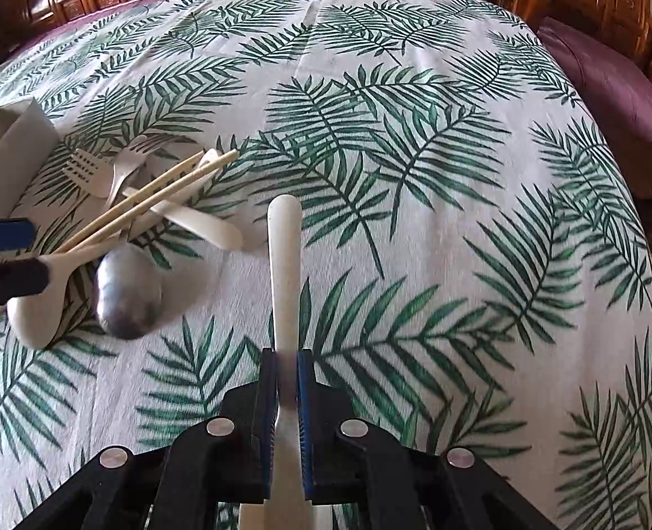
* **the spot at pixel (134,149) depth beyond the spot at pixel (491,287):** 56 millimetres
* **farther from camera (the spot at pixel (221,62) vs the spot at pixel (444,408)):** the spot at pixel (221,62)
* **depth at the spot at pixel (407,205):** 183 millimetres
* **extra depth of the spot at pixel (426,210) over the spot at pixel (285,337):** 61 millimetres
